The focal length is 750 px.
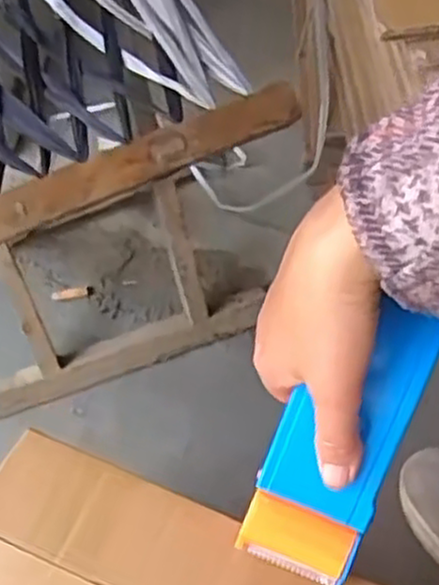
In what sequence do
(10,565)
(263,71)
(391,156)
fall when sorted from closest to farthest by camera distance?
(391,156) → (10,565) → (263,71)

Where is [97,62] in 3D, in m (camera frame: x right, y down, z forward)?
(-0.081, -0.151, 0.526)

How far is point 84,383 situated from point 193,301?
4.92 inches

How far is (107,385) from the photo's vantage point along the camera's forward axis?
0.693m

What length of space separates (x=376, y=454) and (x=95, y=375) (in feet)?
1.244

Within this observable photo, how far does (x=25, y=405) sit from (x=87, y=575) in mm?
307

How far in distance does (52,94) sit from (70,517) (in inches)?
10.66

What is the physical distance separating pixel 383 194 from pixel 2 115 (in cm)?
30.0

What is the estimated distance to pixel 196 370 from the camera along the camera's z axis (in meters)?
0.684

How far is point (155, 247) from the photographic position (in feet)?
2.510

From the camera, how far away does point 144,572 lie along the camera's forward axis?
394 millimetres

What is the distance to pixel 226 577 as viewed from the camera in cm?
39.2

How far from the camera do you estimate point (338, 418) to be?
0.337m

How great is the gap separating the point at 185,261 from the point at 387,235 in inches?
15.17

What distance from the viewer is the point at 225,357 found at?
2.291 ft

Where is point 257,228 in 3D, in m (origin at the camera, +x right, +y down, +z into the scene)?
(0.039, -0.062, 0.776)

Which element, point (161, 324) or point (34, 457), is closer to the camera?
point (34, 457)

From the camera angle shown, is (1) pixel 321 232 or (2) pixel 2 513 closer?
(1) pixel 321 232

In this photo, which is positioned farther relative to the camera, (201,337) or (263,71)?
(263,71)

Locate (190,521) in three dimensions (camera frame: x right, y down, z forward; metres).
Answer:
(-0.017, 0.129, 0.410)

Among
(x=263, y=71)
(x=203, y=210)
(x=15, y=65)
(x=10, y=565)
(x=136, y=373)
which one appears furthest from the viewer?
(x=263, y=71)

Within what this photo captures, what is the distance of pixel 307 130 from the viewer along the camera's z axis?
29.56 inches

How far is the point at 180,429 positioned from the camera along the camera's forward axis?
0.663 metres
